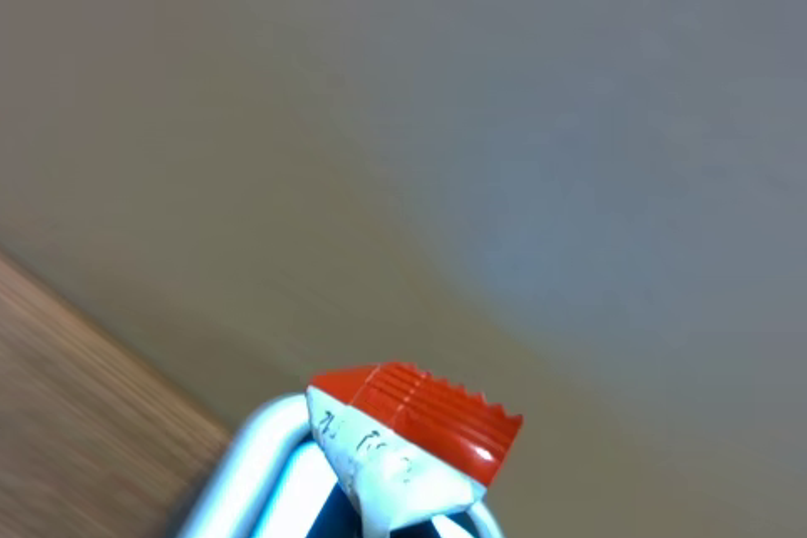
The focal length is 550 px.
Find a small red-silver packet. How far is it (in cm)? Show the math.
Location: (411, 434)
Opposite edges: (343, 490), (513, 438)
Size in pixels = sqrt((513 - 343)^2 + (490 - 438)^2) = 178 px
True size ≈ 2.6 cm
Depth = focal length * true size / size in pixels = 550 * 2.6 / 178 = 8.0 cm
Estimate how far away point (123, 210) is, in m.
0.18
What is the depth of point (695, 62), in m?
0.13
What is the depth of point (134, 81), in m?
0.16
